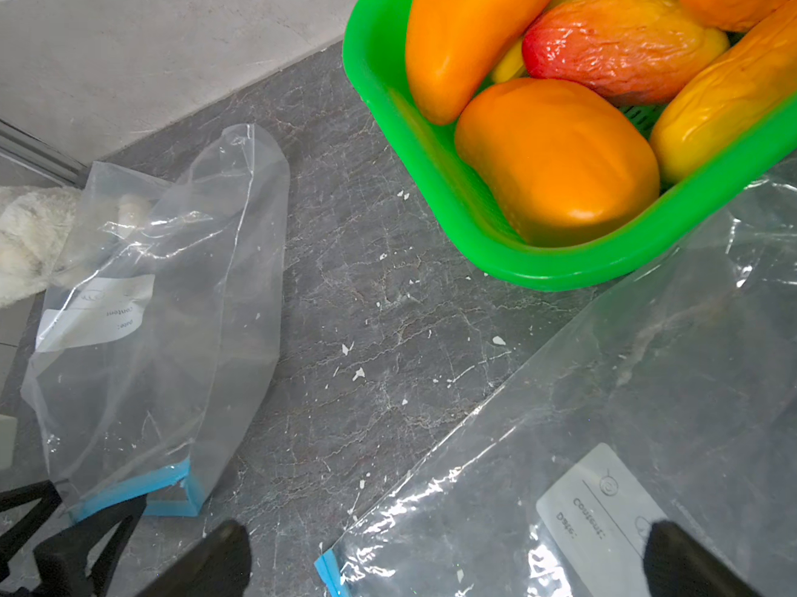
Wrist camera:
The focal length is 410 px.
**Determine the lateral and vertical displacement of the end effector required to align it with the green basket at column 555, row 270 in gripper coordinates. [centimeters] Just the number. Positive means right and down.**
[+4.0, -2.5]

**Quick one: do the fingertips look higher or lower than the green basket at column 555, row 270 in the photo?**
lower

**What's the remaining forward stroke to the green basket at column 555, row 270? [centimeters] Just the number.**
9.4

